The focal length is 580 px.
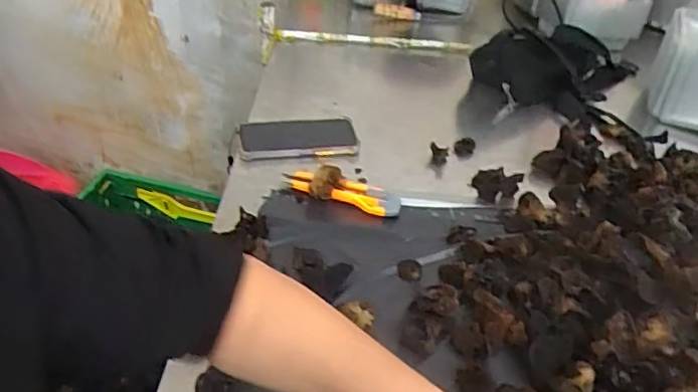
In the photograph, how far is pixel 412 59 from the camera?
112.0 centimetres

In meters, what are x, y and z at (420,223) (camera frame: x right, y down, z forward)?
(0.090, 0.034, 0.725)

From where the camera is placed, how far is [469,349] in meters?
0.574

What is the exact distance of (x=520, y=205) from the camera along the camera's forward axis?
74.6 cm

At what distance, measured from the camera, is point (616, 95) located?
110.9cm

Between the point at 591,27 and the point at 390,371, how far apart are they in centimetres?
96.2

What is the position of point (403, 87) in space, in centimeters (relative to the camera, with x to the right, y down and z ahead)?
(10.0, -19.7, 105.9)

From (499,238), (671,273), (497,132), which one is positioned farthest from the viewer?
(497,132)

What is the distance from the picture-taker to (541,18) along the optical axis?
121.2cm

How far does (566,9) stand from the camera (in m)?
1.152

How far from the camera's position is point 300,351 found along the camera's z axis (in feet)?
1.211

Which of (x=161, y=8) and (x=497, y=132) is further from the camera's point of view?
(x=161, y=8)

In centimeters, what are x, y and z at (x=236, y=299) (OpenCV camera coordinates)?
(-7.4, 6.8, 38.5)

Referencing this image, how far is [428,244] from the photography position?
0.688 meters

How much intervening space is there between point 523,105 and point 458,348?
0.537 m

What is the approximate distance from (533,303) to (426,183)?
0.845ft

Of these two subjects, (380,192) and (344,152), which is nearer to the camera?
(380,192)

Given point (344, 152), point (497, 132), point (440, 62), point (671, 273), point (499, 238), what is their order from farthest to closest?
point (440, 62) > point (497, 132) > point (344, 152) > point (499, 238) > point (671, 273)

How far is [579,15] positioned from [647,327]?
0.787 m

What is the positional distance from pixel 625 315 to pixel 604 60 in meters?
0.653

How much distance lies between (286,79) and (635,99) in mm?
703

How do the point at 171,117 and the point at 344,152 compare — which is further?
the point at 171,117

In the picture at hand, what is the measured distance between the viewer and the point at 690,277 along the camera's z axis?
0.554m
